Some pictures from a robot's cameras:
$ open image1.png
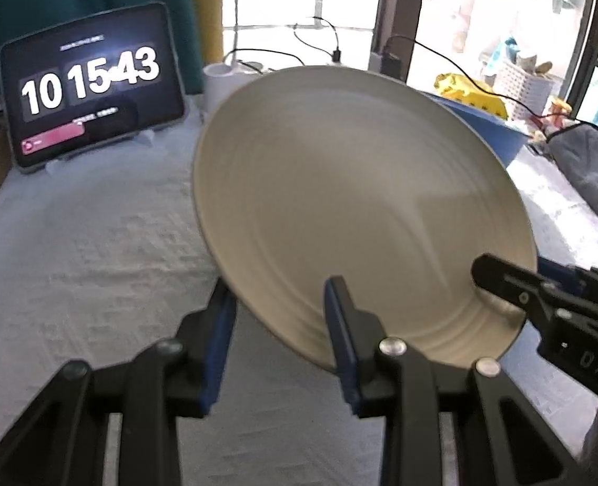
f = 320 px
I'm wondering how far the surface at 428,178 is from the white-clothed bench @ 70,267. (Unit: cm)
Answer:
Approximately 28.9 cm.
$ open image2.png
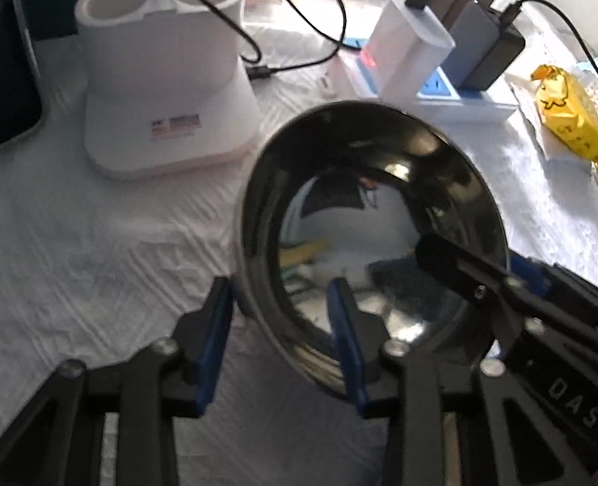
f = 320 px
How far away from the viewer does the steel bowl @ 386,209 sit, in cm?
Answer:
15.1 cm from the camera.
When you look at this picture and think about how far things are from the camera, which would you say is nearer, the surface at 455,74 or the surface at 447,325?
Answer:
the surface at 447,325
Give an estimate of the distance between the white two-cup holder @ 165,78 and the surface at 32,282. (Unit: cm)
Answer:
Approximately 12.6 cm.
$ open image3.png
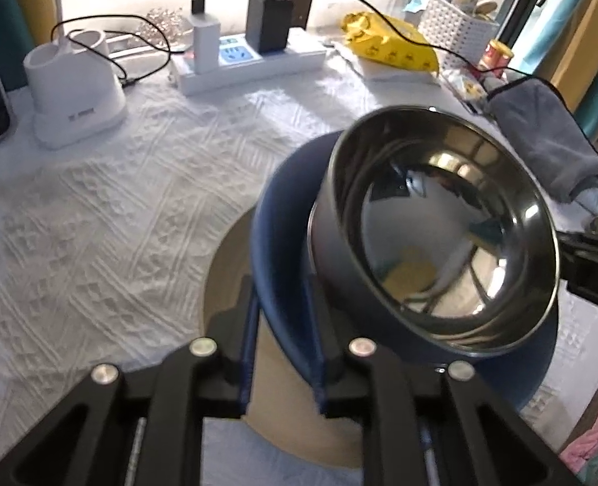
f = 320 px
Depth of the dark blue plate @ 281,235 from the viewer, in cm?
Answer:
Looks like 13.5 cm.
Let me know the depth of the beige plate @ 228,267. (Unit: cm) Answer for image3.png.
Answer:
Estimated at 18.6 cm.
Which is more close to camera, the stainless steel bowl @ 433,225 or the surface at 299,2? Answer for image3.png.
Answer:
I'd say the stainless steel bowl @ 433,225.
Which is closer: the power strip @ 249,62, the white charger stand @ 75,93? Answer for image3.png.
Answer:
The white charger stand sits closer.
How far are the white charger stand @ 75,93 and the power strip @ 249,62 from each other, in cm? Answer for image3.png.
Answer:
About 18.4 cm.
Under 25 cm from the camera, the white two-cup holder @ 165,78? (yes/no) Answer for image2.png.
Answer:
yes
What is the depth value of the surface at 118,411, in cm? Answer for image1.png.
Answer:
It's roughly 6.6 cm from the lens.
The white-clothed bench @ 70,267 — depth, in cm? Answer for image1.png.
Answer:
23.2 cm or so.
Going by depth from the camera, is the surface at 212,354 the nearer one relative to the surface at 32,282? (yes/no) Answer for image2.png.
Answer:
yes
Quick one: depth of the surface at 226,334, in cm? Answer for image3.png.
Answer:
It's about 8.9 cm away.
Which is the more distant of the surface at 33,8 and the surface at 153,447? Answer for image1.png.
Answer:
The surface at 33,8 sits farther back.
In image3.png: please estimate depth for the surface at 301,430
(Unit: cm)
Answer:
The camera is 15.0 cm from the surface at 301,430.
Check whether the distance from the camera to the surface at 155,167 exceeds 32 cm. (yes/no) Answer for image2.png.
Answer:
no
